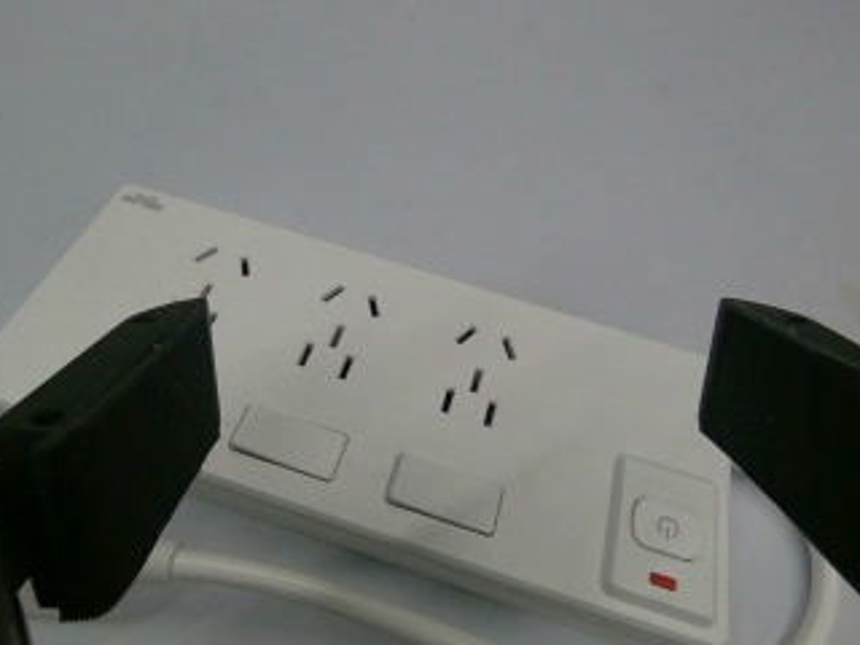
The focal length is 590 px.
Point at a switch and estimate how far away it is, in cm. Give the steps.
Pixel: (662, 528)
Edge pixels: (632, 516), (700, 542)
Size in pixels = √((700 − 632)² + (542 − 516)²) = 73 px
Real size ≈ 1.8 cm
Distance from the camera = focal length × real size ÷ size in pixels = 590 × 1.8 ÷ 73 = 14.5 cm
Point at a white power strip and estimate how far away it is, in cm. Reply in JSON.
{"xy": [391, 404], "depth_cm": 16.7}
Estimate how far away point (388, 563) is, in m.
0.164
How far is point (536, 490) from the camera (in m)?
0.157
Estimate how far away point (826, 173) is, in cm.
27.8
